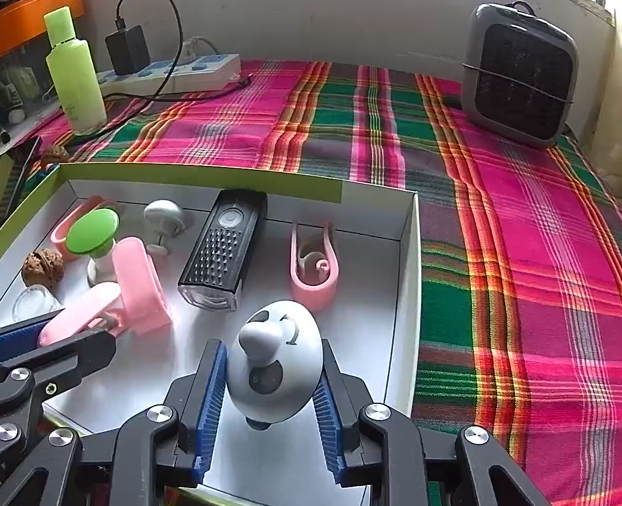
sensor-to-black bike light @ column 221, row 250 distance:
15 cm
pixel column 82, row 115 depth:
28 cm
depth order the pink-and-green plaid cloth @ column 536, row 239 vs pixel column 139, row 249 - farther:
the pink-and-green plaid cloth @ column 536, row 239
